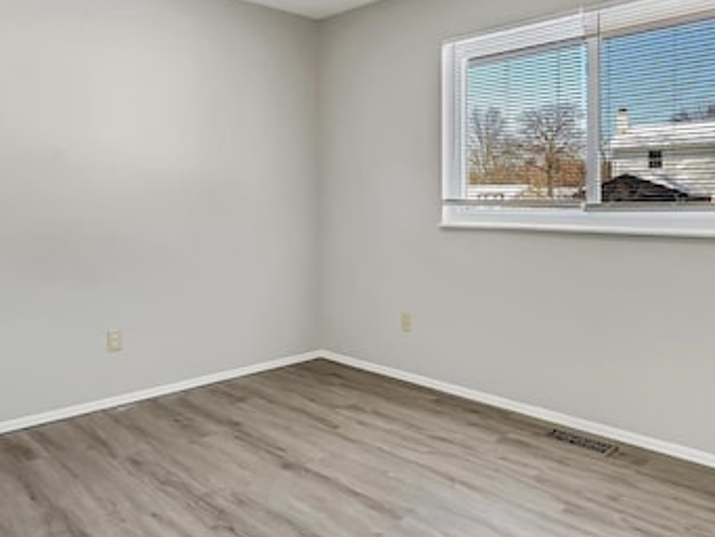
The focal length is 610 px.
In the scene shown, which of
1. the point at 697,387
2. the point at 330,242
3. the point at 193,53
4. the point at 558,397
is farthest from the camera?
the point at 330,242

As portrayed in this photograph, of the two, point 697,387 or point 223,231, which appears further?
point 223,231

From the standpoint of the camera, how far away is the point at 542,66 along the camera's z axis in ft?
10.2

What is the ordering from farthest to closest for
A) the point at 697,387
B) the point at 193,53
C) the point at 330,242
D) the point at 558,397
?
the point at 330,242 → the point at 193,53 → the point at 558,397 → the point at 697,387

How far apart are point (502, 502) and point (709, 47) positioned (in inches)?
82.1

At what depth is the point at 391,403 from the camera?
3.50 m

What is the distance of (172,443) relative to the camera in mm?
3041

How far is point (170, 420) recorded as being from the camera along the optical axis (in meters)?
3.35

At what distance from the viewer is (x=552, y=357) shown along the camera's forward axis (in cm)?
310

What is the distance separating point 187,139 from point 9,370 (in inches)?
60.8

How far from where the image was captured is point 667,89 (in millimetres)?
2599

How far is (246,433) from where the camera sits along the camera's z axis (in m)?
3.13

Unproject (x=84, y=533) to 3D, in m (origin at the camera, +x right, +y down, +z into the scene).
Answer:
(-0.92, 0.89, 2.28)

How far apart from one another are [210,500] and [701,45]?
109 inches

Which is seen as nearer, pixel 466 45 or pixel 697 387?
pixel 697 387

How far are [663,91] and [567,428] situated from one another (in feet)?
5.53

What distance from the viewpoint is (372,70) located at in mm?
3954

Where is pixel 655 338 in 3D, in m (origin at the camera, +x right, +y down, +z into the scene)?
(1.35, 0.31, 2.70)

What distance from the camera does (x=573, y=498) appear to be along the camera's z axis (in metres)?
2.36

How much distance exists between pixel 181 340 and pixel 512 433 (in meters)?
2.03

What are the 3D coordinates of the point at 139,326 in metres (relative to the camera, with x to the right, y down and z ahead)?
(-1.24, 0.31, 3.66)

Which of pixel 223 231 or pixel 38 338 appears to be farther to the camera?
pixel 223 231

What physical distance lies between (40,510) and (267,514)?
845 mm
